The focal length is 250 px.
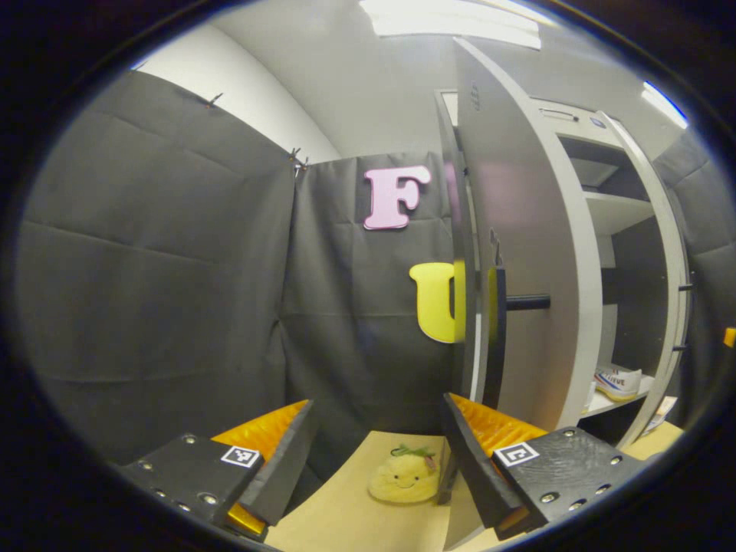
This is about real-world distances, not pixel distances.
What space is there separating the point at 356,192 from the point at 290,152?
1.965 ft

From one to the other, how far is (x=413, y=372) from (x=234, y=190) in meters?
1.161

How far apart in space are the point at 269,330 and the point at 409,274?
0.680m

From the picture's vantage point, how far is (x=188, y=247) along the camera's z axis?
0.682m

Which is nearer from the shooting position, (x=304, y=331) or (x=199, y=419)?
(x=199, y=419)

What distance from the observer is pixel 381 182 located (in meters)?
1.180

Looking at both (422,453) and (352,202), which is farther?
(352,202)

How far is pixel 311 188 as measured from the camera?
1249 mm

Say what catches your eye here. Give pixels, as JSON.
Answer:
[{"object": "yellow plush toy", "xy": [404, 477]}]

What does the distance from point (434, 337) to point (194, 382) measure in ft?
3.089

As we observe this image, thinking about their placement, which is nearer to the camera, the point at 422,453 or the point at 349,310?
the point at 422,453

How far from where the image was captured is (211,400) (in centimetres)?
65.2

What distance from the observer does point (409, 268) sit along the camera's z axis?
41.48 inches

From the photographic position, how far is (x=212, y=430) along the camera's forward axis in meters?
0.593

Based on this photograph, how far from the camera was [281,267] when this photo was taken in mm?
1143

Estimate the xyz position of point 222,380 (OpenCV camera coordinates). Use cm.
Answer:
(-55.1, 44.2, 72.6)

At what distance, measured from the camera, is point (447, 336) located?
924mm

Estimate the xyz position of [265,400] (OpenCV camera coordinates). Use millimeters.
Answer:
(-456, 616, 881)
